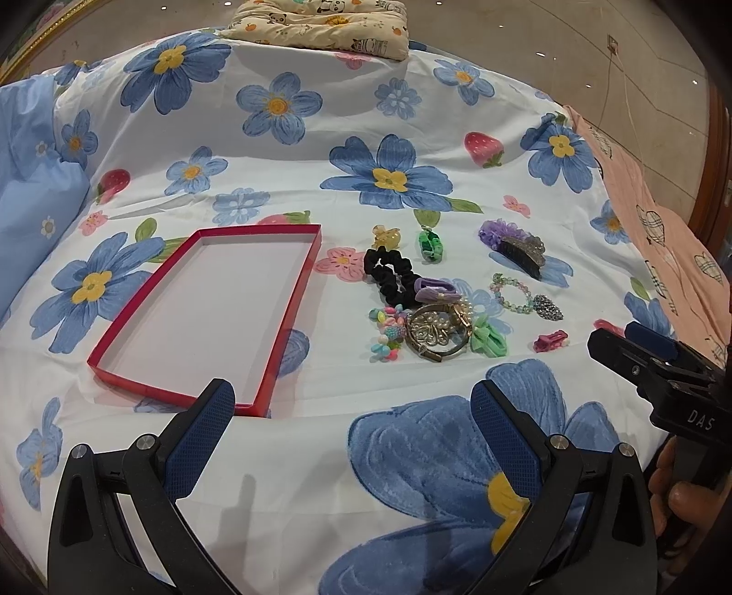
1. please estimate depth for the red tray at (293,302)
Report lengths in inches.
Somewhere near 10.7 inches.
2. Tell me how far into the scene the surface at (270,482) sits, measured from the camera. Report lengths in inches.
Close to 5.5 inches.
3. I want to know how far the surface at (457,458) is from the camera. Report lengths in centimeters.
16.1 centimeters or so.
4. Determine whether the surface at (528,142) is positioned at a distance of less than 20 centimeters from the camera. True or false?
false
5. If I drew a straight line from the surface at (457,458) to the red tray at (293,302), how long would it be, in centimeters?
Around 19.9 centimeters.
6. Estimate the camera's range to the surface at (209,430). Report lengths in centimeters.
That's 8.2 centimeters.
